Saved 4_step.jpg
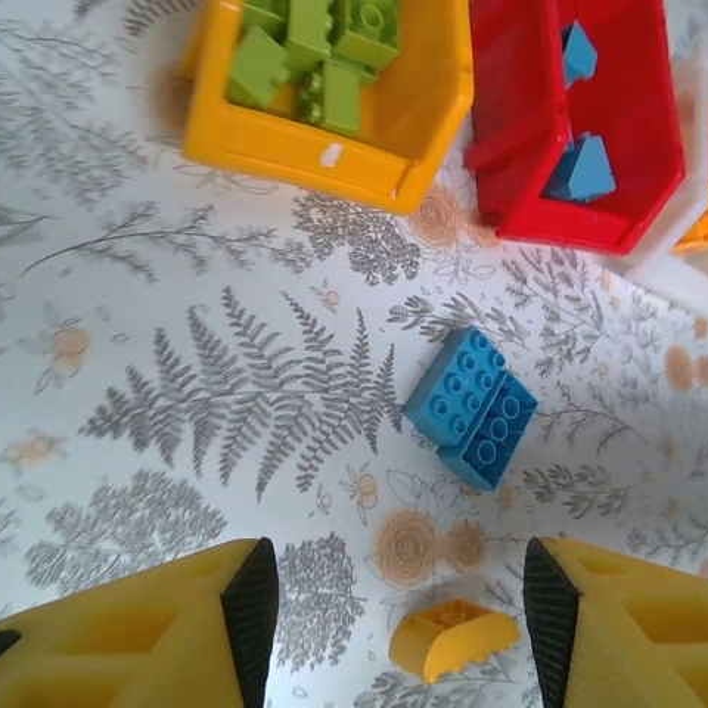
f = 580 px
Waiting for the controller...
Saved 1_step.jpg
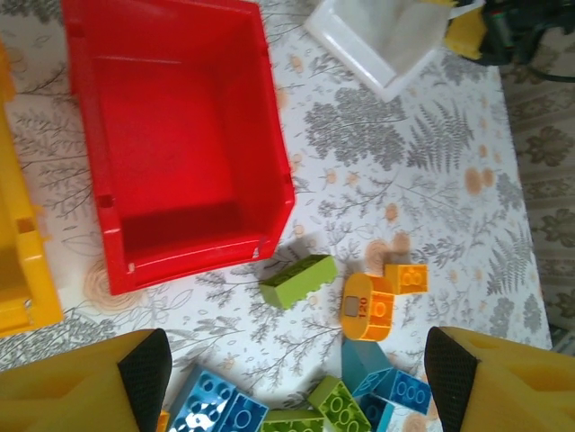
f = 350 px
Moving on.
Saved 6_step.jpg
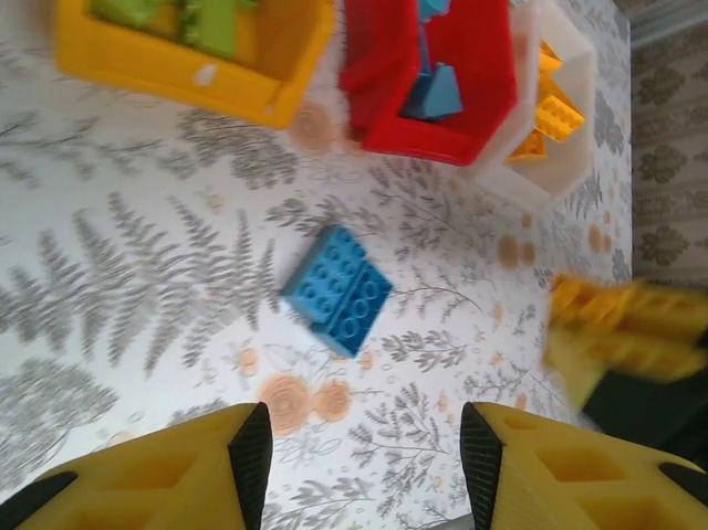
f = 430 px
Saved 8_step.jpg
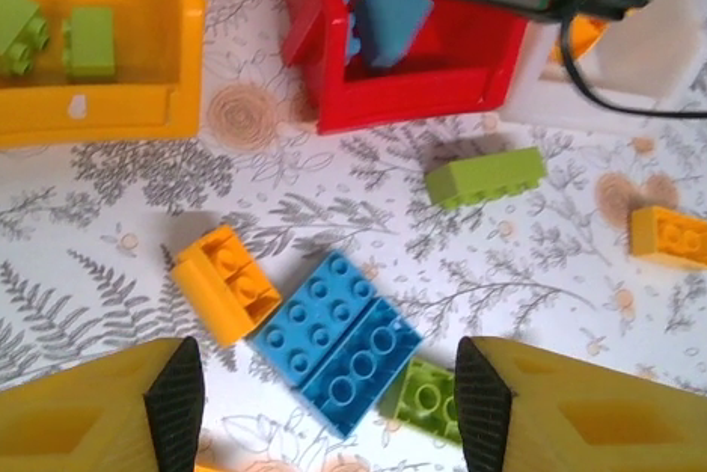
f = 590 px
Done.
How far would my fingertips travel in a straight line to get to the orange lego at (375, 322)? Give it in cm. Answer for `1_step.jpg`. Around 25.2 cm.
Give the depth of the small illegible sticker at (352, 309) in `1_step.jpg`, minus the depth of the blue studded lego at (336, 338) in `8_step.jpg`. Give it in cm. 4.5 cm.
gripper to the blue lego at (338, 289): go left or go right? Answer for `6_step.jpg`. Left.
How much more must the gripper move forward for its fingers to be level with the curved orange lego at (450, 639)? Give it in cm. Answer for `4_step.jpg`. Around 12.3 cm.
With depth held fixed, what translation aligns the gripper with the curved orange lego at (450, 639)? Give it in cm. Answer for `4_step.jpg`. 2.8 cm to the right, 17.7 cm down.
